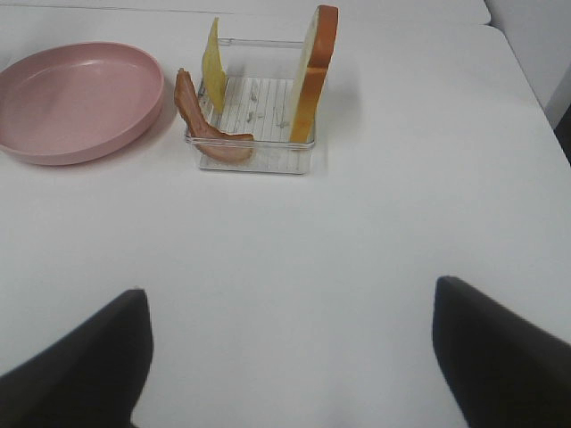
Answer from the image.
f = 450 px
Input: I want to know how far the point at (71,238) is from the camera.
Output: Looks like 425 millimetres.
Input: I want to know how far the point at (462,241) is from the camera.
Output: Looks like 428 millimetres.
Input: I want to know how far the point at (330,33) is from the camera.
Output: Looks like 425 millimetres.
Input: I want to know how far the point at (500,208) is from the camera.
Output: Looks like 454 millimetres.
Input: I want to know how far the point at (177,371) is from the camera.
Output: Looks like 347 millimetres.
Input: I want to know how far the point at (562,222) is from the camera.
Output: Looks like 443 millimetres.
